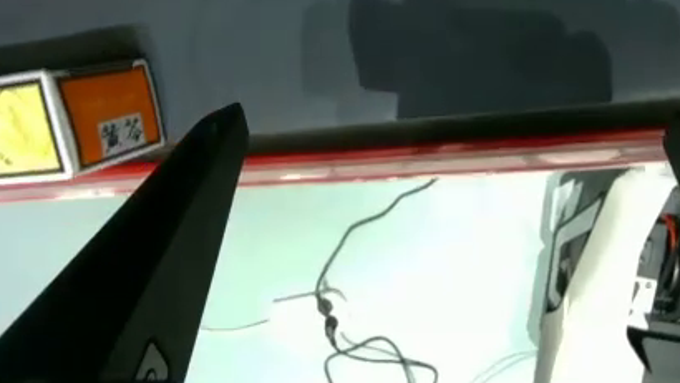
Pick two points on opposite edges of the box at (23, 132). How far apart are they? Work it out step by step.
True size ≈ 3.6 cm
Endpoints: (18, 74), (28, 183)
Size in pixels = √((28 - 18)² + (183 - 74)²) = 109 px
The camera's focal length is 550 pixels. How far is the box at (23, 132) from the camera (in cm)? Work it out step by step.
Depth = focal length × true size / size in pixels = 550 × 3.6 / 109 = 18.2 cm
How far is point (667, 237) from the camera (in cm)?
86.1
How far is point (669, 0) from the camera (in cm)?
17.0
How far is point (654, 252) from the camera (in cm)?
86.6
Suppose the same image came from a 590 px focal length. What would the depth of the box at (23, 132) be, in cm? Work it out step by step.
Depth = focal length × true size / size in pixels = 590 × 3.6 / 109 = 19.5 cm
